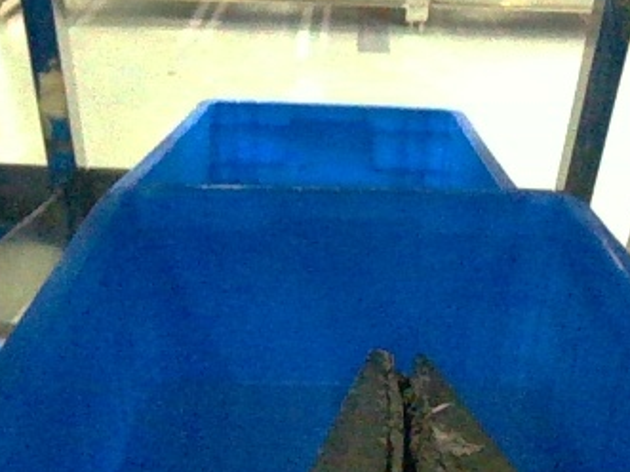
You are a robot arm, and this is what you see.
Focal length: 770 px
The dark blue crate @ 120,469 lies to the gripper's left.
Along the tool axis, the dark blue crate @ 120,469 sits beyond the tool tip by 10 in.
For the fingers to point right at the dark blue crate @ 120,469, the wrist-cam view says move down.
